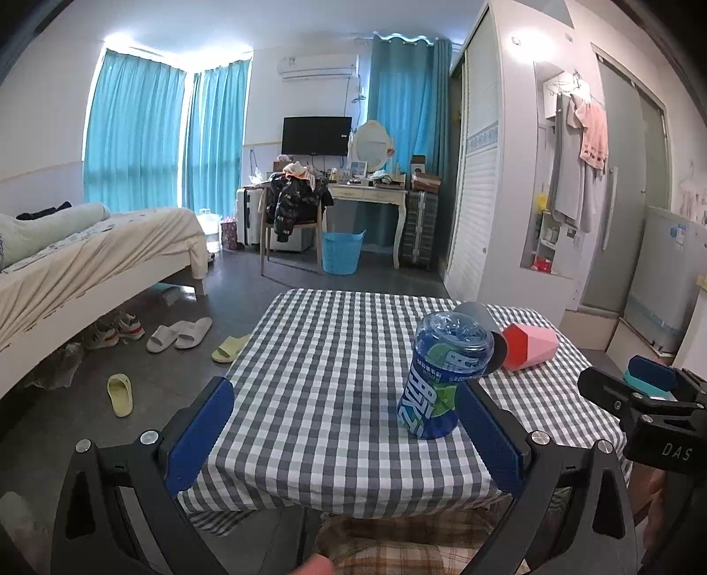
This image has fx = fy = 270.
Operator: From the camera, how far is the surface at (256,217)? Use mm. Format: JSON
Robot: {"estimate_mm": 2527}
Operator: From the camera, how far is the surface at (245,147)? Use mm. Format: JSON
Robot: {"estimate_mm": 2676}
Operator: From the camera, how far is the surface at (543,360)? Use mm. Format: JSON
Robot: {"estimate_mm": 324}
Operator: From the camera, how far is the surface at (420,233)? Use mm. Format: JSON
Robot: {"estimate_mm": 2294}
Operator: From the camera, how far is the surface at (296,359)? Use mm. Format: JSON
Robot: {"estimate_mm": 337}
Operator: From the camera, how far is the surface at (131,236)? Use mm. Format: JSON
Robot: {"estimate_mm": 971}
